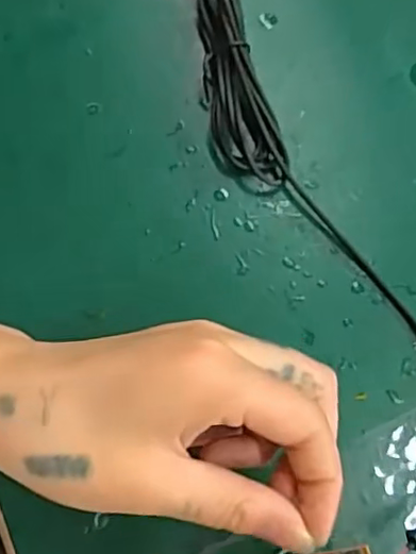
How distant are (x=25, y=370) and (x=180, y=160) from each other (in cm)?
13.1

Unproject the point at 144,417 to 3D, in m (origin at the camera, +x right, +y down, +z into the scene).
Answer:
(-0.020, 0.045, 0.206)

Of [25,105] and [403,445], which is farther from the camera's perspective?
[25,105]

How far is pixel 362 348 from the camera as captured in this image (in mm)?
286

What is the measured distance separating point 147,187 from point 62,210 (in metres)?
0.040

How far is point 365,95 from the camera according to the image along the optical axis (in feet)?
1.038

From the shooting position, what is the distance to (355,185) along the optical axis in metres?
0.304

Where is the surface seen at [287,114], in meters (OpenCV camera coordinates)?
(0.038, -0.077, 0.308)

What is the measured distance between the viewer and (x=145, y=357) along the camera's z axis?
21.1 cm

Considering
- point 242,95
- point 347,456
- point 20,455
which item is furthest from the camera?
point 242,95

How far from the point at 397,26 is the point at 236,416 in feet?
0.737

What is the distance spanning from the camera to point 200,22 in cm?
32.1

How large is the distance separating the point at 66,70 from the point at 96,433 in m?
0.187

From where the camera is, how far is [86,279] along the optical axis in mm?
297

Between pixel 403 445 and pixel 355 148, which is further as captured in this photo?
pixel 355 148

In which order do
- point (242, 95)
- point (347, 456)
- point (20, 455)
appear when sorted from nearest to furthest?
point (20, 455), point (347, 456), point (242, 95)

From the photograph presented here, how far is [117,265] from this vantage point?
0.297m

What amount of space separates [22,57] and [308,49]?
0.460 feet

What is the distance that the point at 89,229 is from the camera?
0.974 feet

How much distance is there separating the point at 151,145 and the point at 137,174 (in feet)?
0.055

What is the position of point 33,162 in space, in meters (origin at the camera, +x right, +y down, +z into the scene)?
(-0.081, -0.053, 0.303)

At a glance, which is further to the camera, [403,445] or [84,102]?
[84,102]

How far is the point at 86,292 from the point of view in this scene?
0.970ft
